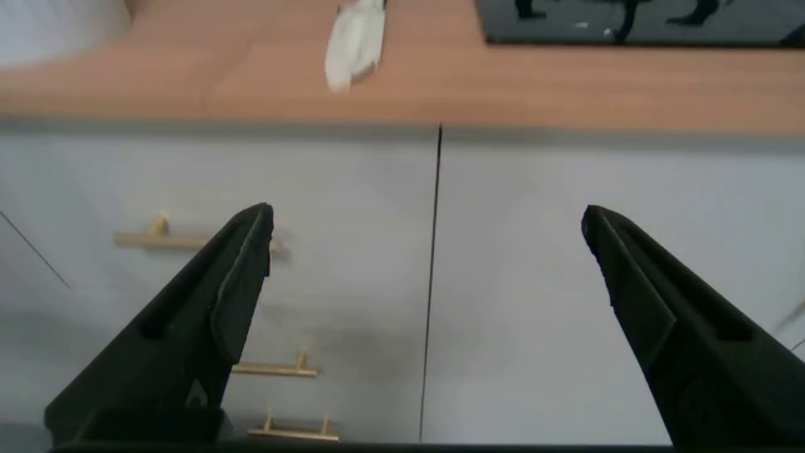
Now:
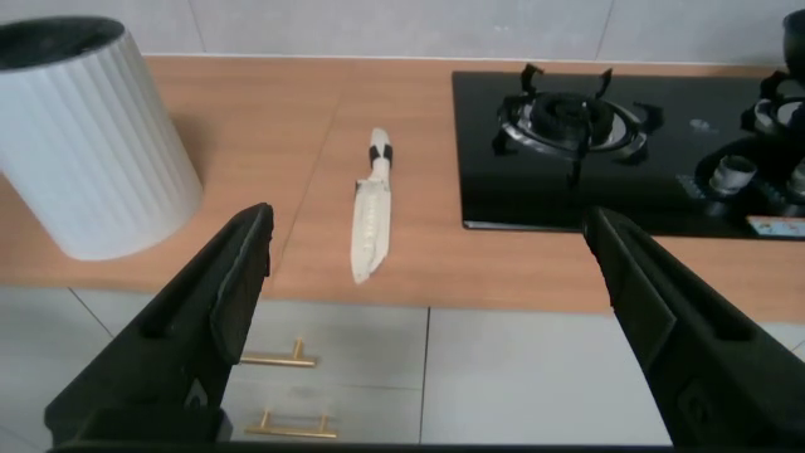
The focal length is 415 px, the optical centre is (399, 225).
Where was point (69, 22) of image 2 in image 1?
out of view
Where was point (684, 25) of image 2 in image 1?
out of view
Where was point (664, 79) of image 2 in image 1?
out of view
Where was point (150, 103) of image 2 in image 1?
out of view
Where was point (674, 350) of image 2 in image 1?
on the gripper
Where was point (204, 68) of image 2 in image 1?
out of view
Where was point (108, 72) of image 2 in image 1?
out of view
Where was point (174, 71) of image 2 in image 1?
out of view
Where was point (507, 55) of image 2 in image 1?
out of view
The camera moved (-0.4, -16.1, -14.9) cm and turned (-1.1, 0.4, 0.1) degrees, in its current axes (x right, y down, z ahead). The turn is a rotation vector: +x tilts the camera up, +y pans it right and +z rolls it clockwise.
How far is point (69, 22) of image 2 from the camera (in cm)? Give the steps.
In image 1: out of view, so can't triangulate
Depth ≈ 40.0 cm
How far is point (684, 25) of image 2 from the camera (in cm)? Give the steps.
In image 1: out of view, so can't triangulate
Depth ≈ 79.6 cm
